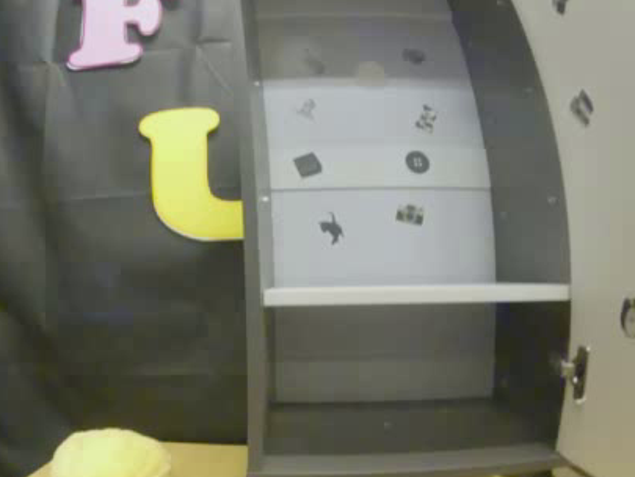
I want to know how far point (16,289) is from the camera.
The camera is 90.2 cm from point (16,289).

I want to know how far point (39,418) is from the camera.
The camera is 89.2 cm from point (39,418).

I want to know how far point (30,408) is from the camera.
The camera is 88.6 cm from point (30,408).

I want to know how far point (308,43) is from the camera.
The camera is 87.0 cm from point (308,43).

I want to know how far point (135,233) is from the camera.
The camera is 94.1 cm from point (135,233).

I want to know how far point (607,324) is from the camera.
The camera is 45.1 cm from point (607,324).

